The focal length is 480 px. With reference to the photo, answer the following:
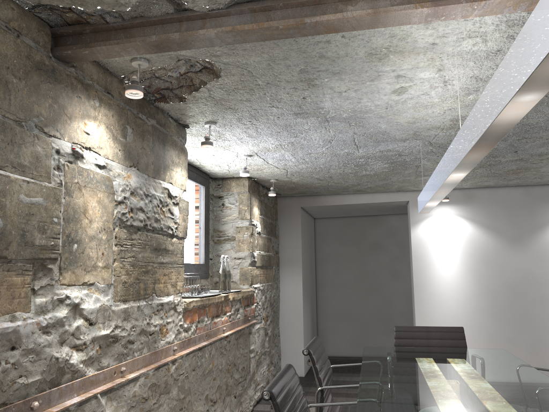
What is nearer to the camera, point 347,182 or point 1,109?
point 1,109

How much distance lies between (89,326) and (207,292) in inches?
64.4

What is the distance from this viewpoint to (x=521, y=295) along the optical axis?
523cm

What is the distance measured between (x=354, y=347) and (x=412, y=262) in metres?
1.91

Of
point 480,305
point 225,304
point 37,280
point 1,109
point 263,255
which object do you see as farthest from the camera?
point 480,305

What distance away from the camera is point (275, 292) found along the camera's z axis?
5.52 meters

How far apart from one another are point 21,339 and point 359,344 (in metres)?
5.87

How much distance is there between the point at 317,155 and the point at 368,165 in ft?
2.08

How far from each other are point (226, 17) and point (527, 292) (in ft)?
16.0

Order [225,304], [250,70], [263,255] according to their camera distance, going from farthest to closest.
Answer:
[263,255], [225,304], [250,70]

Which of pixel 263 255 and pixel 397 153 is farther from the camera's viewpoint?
pixel 263 255

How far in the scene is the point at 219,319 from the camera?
137 inches

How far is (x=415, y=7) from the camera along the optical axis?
1.51 m

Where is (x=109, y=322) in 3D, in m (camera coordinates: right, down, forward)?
(-0.71, 0.50, 2.05)

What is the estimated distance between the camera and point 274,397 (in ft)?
5.38

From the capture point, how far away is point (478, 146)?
1.52 m

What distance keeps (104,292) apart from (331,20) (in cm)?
142

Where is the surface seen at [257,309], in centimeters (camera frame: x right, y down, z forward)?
(-16, 101, 463)

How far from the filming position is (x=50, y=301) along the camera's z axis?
5.52 feet

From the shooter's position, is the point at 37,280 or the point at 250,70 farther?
the point at 250,70

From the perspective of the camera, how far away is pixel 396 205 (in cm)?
602

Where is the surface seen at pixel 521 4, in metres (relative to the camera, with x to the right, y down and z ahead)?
(0.77, -0.63, 1.49)

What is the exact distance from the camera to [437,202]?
9.21ft
